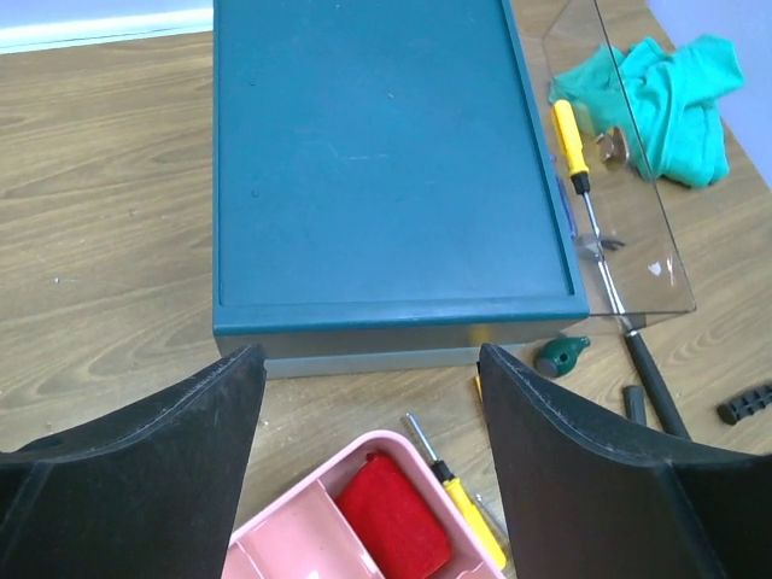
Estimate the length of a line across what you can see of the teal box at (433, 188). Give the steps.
Real span: about 22.6 cm
Opposite edges: (214, 188), (555, 188)
Span in the image = 555 - 214 = 341 px
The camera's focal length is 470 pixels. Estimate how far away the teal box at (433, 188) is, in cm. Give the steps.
Distance = focal length * real span / span in the image = 470 * 22.6 / 341 = 31.1 cm
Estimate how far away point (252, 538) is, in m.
0.352
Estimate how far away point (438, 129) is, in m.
0.325
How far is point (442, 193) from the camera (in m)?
0.308
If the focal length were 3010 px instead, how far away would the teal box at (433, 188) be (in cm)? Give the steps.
Distance = focal length * real span / span in the image = 3010 * 22.6 / 341 = 199.5 cm
